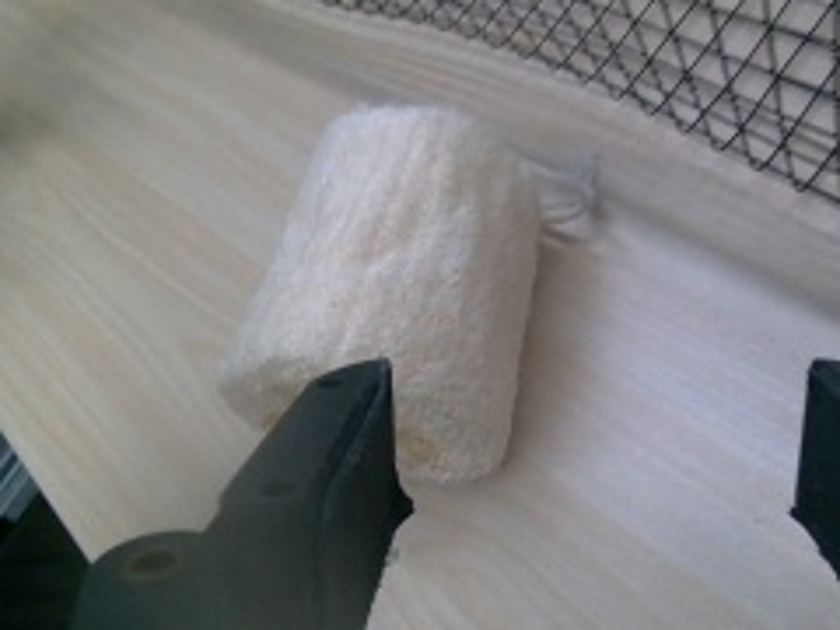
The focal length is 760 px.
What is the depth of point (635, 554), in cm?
17.3
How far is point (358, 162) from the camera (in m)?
0.176
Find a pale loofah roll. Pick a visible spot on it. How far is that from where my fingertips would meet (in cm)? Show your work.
Where the fingertips would meet: at (591, 411), depth ≈ 11.2 cm
Pale loofah roll: at (400, 274), depth ≈ 16.3 cm
Forward = object depth - fingertip depth = 16.3 - 11.2 = 5.1 cm
Right of the fingertips ≈ -3.7 cm
Down from the fingertips ≈ -2.6 cm
Straight-line distance = sqrt(forward^2 + right^2 + down^2) = sqrt(5.1^2 + (-3.7)^2 + (-2.6)^2) = 6.8 cm
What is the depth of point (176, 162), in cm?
30.6
